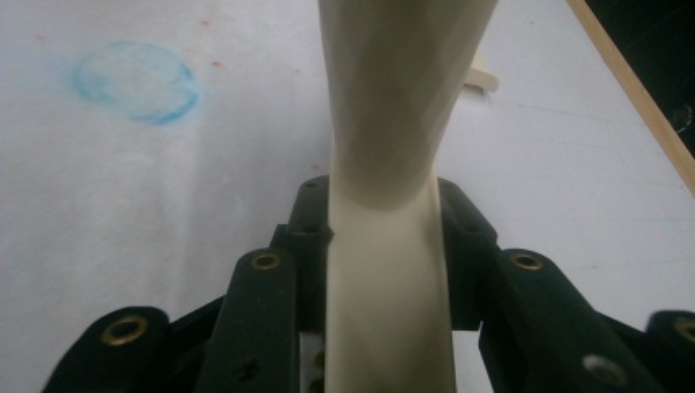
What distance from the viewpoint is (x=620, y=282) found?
0.204 metres

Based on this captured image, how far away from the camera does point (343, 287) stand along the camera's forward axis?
8.0cm

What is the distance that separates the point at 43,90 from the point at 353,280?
0.147 m

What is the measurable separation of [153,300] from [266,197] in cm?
5.6

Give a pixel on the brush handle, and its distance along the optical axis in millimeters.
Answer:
(390, 271), 82 millimeters

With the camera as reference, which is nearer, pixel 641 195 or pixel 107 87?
pixel 107 87

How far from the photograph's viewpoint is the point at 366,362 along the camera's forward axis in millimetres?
72

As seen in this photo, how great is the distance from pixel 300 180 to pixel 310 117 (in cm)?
3.9

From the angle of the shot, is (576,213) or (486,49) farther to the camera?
(486,49)

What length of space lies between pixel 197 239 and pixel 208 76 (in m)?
0.084

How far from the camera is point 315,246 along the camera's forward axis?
0.080m

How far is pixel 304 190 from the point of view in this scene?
10.2 centimetres

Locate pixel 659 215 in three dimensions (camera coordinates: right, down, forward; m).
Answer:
(0.222, 0.014, 0.251)

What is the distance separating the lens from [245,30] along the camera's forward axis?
0.633 feet

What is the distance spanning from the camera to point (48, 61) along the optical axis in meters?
0.145

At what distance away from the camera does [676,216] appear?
25.8 cm

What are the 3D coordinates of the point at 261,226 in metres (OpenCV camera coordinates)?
(-0.034, 0.012, 0.144)

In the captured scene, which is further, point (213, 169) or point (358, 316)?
point (213, 169)
